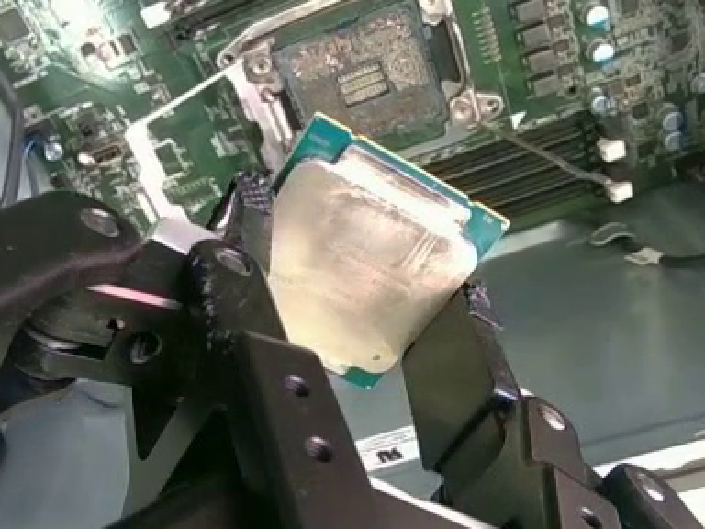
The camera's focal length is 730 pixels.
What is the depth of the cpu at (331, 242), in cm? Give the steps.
Actual span ≈ 4.1 cm
Endpoints: (269, 206), (439, 306)
Span in the image = √((439 - 269)² + (306 - 206)²) = 197 px
Depth = focal length · actual span / span in the image = 730 · 4.1 / 197 = 15.2 cm
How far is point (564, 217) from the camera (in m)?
0.328
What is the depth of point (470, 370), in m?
0.135
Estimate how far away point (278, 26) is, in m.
0.281
